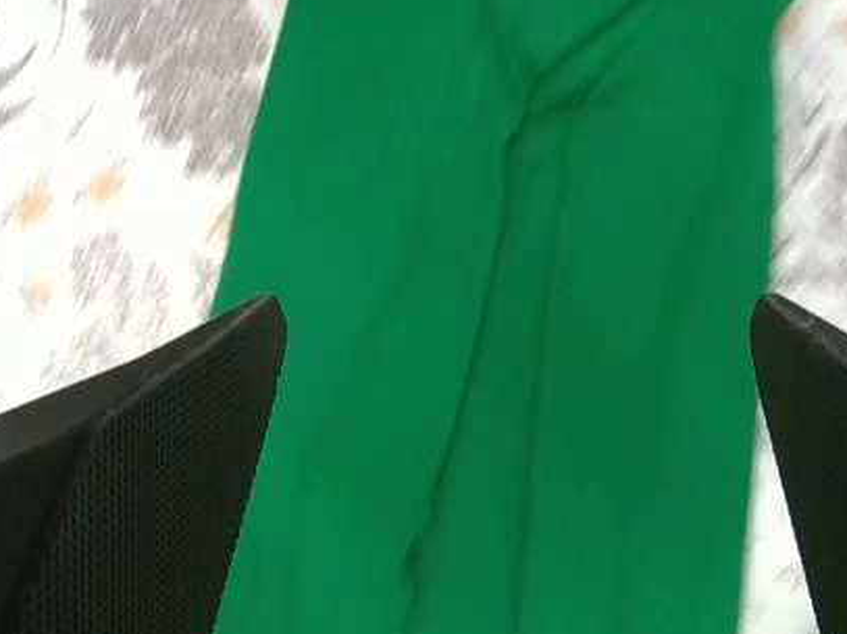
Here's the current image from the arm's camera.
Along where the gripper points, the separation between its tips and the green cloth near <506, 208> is 149mm.
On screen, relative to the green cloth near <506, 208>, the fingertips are lower.
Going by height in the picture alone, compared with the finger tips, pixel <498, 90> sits higher.
